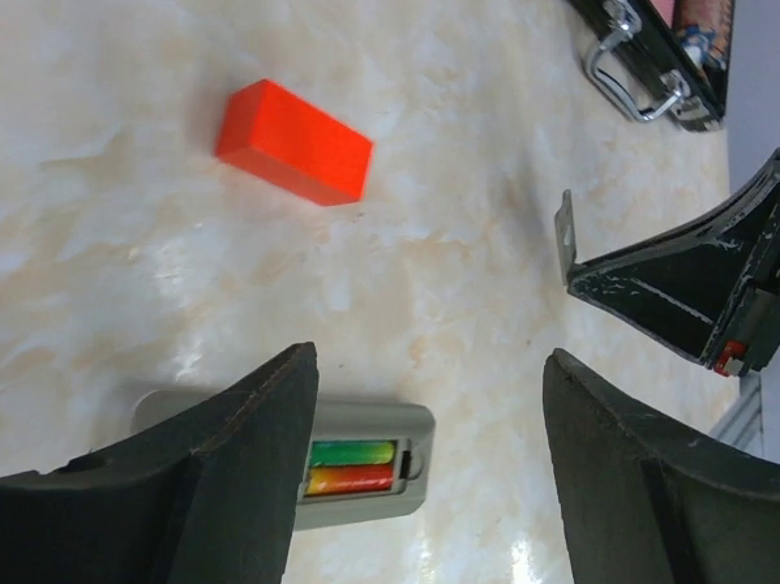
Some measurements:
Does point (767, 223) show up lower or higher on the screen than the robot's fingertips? higher
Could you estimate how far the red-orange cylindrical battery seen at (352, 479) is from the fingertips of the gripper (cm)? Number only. 9.7
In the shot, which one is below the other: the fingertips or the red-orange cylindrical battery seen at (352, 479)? the red-orange cylindrical battery seen at (352, 479)
